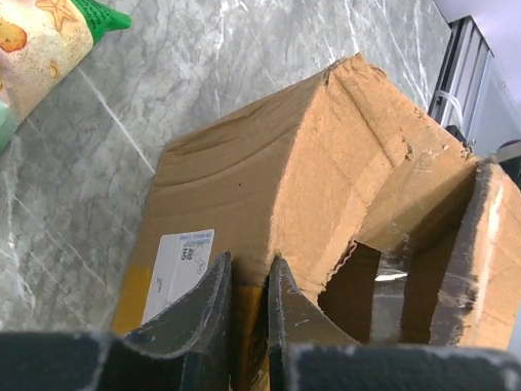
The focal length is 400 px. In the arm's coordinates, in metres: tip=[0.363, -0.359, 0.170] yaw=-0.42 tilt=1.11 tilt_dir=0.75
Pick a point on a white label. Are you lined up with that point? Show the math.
White label: at (184, 253)
Where the gripper would land if lowered vertically: (180, 262)
Error right in the image ≈ -0.003 m
Error up in the image ≈ 0.004 m
Image right, in the arm's axes = (cos(yaw), sin(yaw)) = (cos(-0.42), sin(-0.42)) = (0.913, -0.408)
Image up, in the arm's axes = (-sin(yaw), cos(yaw)) = (0.408, 0.913)
Move = error right · image right + error up · image up = -0.003 · (0.913, -0.408) + 0.004 · (0.408, 0.913) = (-0.001, 0.005) m
Goal = tip + move = (0.363, -0.359) + (-0.001, 0.005) = (0.362, -0.354) m
Distance to move = √((-0.001)² + 0.005²) = 0.005 m
Lined up (within 0.02 m)? 0.005 < 0.02, so yes
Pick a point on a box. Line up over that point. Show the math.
Box: at (329, 169)
Where the gripper would land if lowered vertically: (180, 262)
Error right in the image ≈ 0.018 m
Error up in the image ≈ 0.035 m
Image right, in the arm's axes = (cos(yaw), sin(yaw)) = (cos(-0.42), sin(-0.42)) = (0.913, -0.408)
Image up, in the arm's axes = (-sin(yaw), cos(yaw)) = (0.408, 0.913)
Move = error right · image right + error up · image up = 0.018 · (0.913, -0.408) + 0.035 · (0.408, 0.913) = (0.031, 0.025) m
Goal = tip + move = (0.363, -0.359) + (0.031, 0.025) = (0.394, -0.334) m
Distance to move = √(0.031² + 0.025²) = 0.040 m
Lined up already (within 0.02 m)? 0.040 ≥ 0.02, so no
